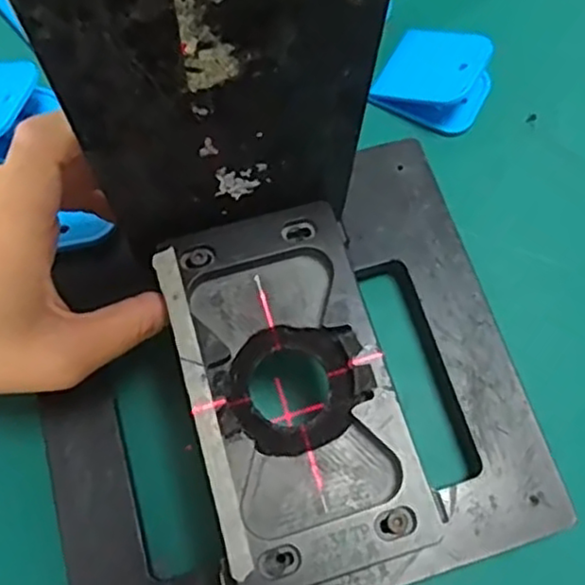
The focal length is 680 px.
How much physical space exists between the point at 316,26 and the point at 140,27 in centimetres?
4.7

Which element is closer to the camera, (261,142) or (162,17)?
(162,17)

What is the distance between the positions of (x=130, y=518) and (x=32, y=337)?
88mm

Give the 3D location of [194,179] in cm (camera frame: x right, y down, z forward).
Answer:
(-3.4, -3.9, 23.4)

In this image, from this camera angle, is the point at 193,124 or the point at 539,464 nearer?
the point at 193,124

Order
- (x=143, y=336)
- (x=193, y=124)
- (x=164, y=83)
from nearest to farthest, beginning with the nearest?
(x=164, y=83), (x=193, y=124), (x=143, y=336)

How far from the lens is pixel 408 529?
0.751 feet

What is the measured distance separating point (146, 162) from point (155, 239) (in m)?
0.05

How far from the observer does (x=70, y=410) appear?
293 millimetres

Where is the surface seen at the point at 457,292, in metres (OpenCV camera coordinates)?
(0.075, 0.000, 0.310)

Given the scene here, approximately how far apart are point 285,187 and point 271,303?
4.5cm

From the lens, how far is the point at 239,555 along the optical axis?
0.22 m

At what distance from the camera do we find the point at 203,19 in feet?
0.53

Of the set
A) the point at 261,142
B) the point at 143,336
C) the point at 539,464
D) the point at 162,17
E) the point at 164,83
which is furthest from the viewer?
the point at 539,464

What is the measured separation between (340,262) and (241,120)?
0.07m

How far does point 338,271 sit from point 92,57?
0.12 meters

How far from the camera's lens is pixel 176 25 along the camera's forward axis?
0.16 meters

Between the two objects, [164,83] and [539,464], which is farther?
[539,464]

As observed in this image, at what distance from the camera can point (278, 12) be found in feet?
0.55

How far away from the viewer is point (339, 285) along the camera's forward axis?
0.26 m

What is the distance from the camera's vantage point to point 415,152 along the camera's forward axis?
336 millimetres

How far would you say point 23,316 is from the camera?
0.23 m

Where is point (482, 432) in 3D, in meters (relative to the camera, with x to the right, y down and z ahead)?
(0.081, 0.059, 0.292)
